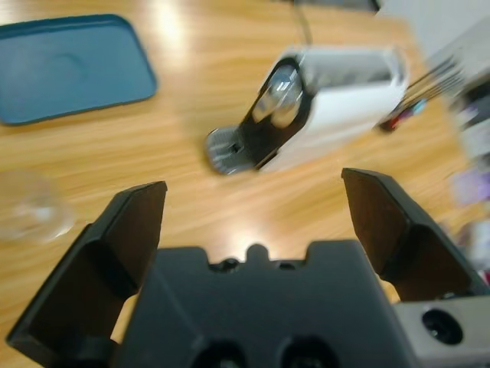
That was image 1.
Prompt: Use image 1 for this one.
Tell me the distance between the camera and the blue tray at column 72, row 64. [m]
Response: 0.357 m.

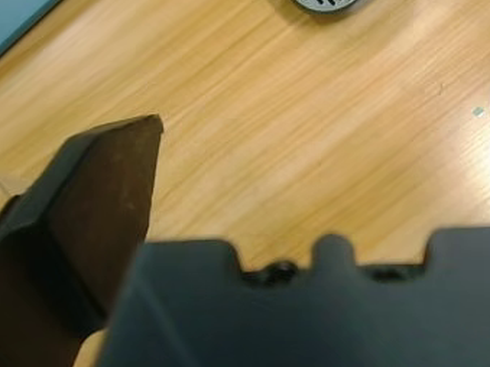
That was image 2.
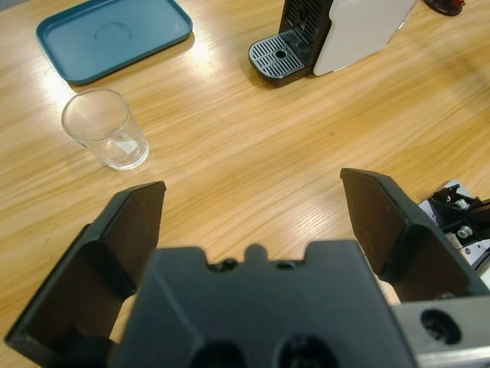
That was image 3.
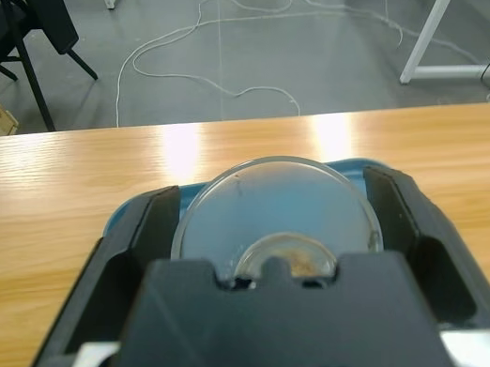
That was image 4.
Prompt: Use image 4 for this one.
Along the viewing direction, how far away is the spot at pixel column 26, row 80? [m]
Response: 1.609 m.

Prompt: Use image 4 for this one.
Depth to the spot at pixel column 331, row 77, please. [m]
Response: 1.574 m.

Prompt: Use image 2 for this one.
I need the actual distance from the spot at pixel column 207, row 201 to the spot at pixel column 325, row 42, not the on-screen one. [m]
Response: 0.149 m.

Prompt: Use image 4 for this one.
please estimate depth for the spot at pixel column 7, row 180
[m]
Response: 0.258 m.

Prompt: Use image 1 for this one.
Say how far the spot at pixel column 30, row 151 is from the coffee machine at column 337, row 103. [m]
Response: 0.419 m.

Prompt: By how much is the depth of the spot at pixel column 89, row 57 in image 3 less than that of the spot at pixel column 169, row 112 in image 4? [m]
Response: 1.069 m.

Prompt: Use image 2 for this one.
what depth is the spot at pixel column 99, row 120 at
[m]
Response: 0.355 m.

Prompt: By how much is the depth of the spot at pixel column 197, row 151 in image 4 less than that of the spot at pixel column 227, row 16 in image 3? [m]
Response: 0.164 m.

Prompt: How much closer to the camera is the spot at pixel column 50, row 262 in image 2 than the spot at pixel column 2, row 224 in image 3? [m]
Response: 0.202 m.

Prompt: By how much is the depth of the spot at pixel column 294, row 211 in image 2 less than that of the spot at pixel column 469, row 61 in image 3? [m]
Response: 0.153 m.

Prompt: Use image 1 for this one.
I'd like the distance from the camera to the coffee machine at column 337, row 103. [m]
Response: 0.274 m.

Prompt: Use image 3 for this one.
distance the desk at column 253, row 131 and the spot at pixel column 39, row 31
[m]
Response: 0.411 m.

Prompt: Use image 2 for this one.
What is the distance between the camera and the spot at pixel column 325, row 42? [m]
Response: 0.314 m.

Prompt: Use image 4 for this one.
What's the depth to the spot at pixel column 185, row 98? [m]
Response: 1.498 m.

